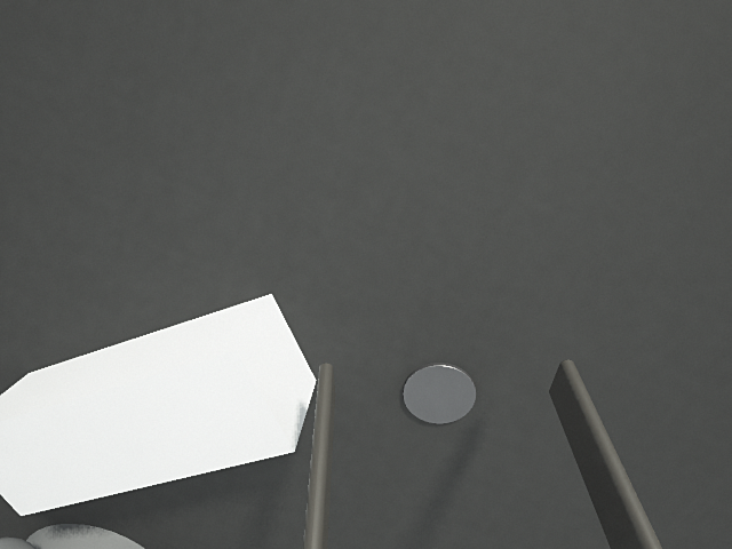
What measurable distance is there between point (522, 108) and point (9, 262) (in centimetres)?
16.9

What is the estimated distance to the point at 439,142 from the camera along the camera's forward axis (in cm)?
12.3

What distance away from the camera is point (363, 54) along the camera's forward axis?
4.56 inches

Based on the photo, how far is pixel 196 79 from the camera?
122 mm

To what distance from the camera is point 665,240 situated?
12.9 cm

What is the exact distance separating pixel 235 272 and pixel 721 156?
14.2cm

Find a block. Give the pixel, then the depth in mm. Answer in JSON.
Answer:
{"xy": [154, 410], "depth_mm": 128}

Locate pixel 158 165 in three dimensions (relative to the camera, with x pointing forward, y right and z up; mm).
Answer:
(133, -61, 32)

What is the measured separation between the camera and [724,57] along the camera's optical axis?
10.9 cm

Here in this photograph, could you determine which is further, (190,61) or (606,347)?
(606,347)

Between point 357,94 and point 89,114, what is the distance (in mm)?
77

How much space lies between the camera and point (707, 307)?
136mm

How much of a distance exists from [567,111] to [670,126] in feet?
0.088

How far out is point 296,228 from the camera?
0.137 meters

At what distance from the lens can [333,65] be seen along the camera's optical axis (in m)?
0.118

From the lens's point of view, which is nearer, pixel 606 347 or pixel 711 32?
pixel 711 32

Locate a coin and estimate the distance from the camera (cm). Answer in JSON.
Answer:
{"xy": [439, 392], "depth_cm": 15.5}

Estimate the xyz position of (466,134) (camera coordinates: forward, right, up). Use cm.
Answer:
(12.2, 2.7, 3.8)
